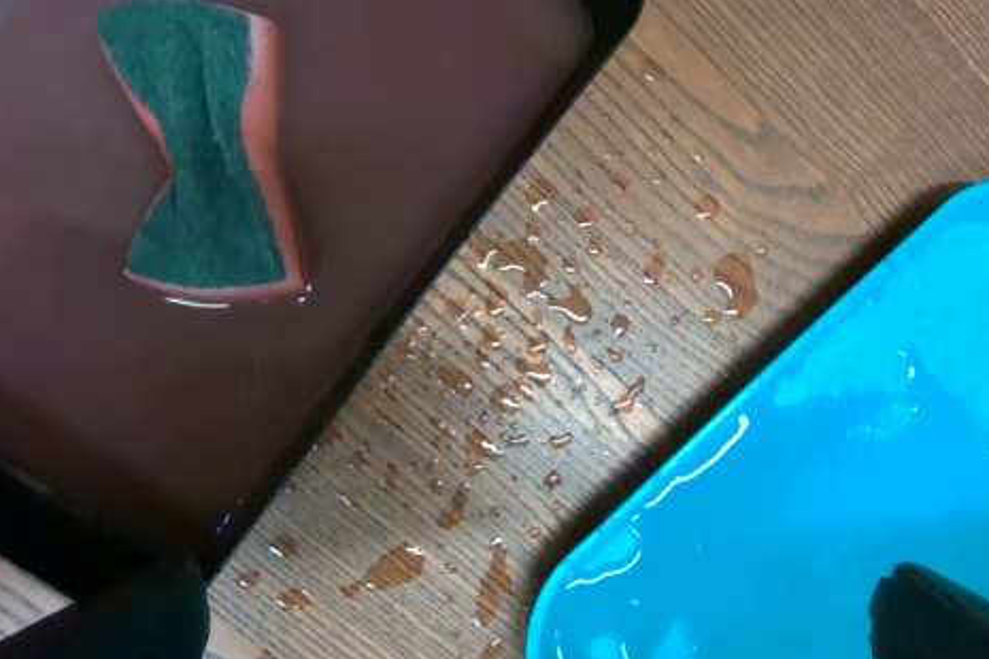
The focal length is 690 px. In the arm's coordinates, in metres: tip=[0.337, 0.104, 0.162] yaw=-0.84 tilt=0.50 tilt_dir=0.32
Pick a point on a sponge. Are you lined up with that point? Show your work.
Sponge: pixel (192, 49)
Spot straight below the gripper: (443, 439)
Gap right in the picture ≈ -0.080 m
Gap up in the picture ≈ 0.124 m
Picture right, in the arm's axes = (cos(yaw), sin(yaw)) = (cos(-0.84), sin(-0.84)) = (0.667, -0.745)
Picture up, in the arm's axes = (-sin(yaw), cos(yaw)) = (0.745, 0.667)
Move = gap right × picture right + gap up × picture up = -0.080 × (0.667, -0.745) + 0.124 × (0.745, 0.667) = (0.039, 0.142) m
Goal = tip + move = (0.337, 0.104) + (0.039, 0.142) = (0.376, 0.246) m
Length of the move = √(0.039² + 0.142²) = 0.147 m
Lined up (within 0.02 m)? 0.147 ≥ 0.02, so no
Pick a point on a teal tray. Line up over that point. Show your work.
Teal tray: pixel (973, 434)
Spot straight below the gripper: (443, 439)
Gap right in the picture ≈ 0.232 m
Gap up in the picture ≈ -0.002 m
Picture right, in the arm's axes = (cos(yaw), sin(yaw)) = (cos(-0.84), sin(-0.84)) = (0.667, -0.745)
Picture up, in the arm's axes = (-sin(yaw), cos(yaw)) = (0.745, 0.667)
Move = gap right × picture right + gap up × picture up = 0.232 × (0.667, -0.745) + (-0.002) × (0.745, 0.667) = (0.153, -0.174) m
Goal = tip + move = (0.337, 0.104) + (0.153, -0.174) = (0.490, -0.070) m
Length of the move = √(0.153² + (-0.174)²) = 0.232 m
Lined up before the move (within 0.02 m)? 0.232 ≥ 0.02, so no
